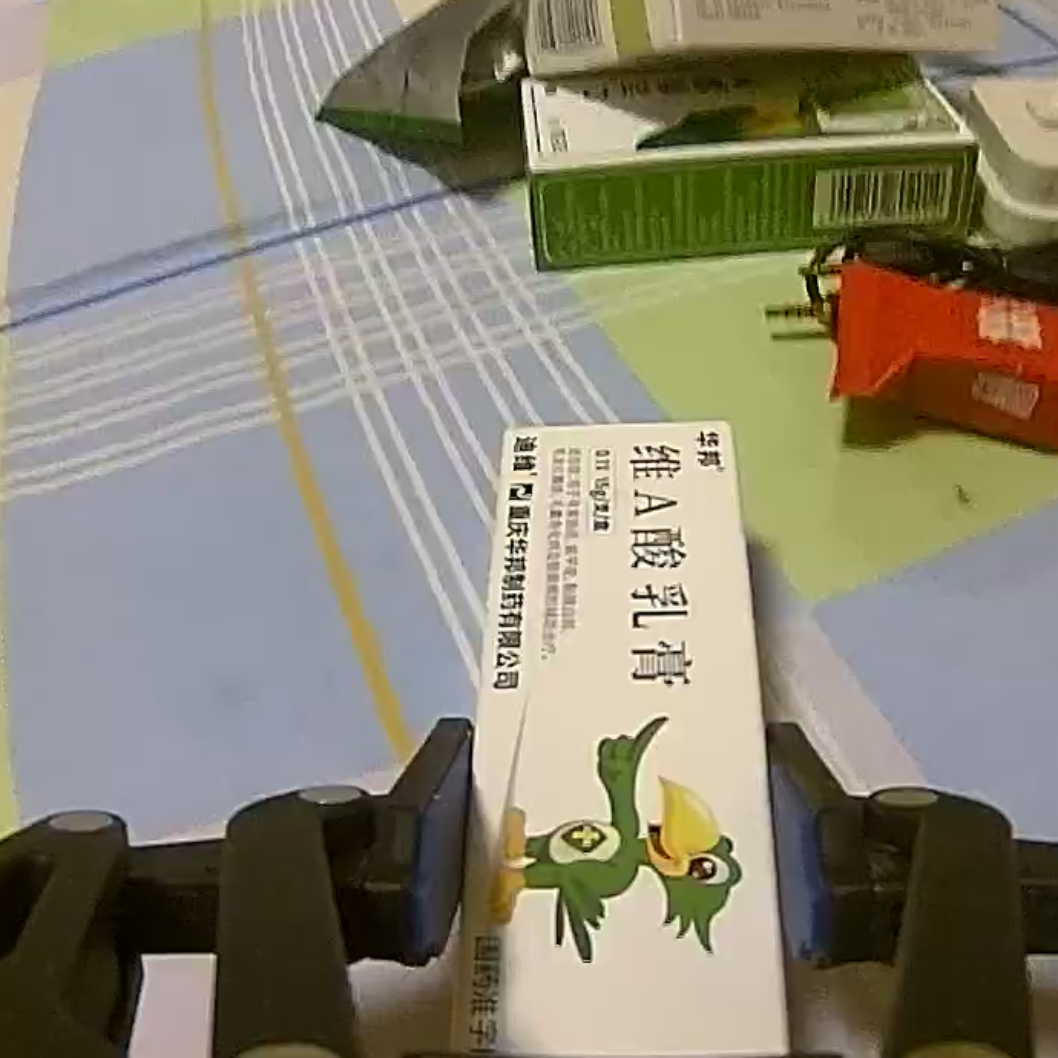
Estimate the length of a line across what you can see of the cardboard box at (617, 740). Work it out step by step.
Real size: about 3.6 cm
Endpoints: (476, 740), (762, 740)
Size in the image = 762 - 476 = 286 px
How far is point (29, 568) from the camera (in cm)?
21.4
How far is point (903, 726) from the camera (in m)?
0.183
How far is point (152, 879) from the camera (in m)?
0.092
